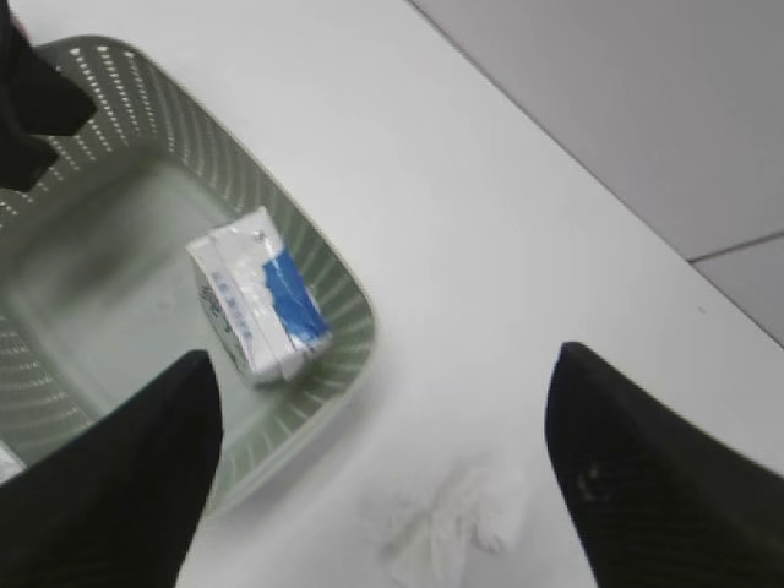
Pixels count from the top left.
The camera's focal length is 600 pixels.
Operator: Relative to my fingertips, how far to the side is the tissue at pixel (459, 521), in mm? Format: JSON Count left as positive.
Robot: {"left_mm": -45}
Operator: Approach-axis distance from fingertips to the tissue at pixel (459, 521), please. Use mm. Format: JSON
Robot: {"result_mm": 169}
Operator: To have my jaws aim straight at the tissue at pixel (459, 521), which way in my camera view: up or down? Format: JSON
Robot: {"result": "down"}
